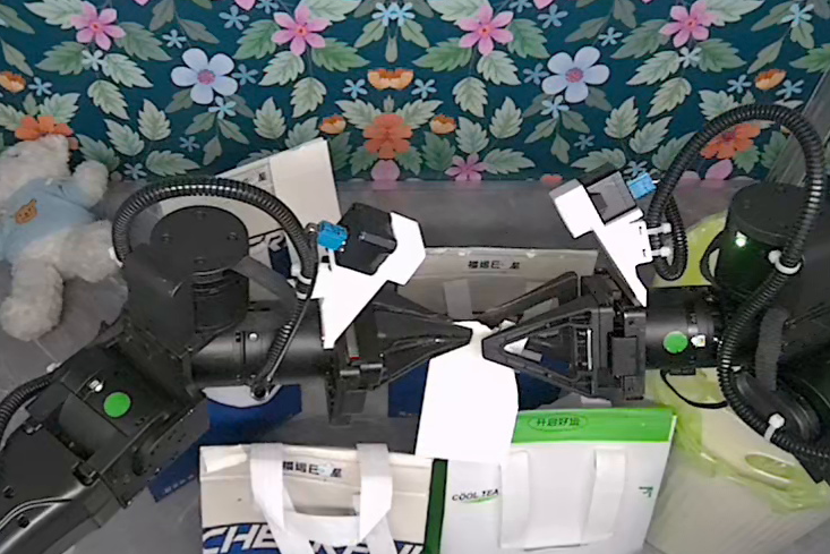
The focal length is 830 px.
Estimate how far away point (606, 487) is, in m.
0.73
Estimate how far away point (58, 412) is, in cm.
47.8
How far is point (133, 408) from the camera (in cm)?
47.7
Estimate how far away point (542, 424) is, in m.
0.71
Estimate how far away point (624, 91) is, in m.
1.14
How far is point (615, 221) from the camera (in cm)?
54.2
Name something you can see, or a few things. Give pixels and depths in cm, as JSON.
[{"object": "white teddy bear blue shirt", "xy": [39, 221], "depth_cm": 107.1}]
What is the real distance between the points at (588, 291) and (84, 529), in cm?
35.1
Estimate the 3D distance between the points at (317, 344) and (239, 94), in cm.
69.5
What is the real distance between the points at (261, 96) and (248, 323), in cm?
69.4
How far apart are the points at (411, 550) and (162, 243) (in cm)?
39.4
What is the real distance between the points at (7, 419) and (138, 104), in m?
0.74
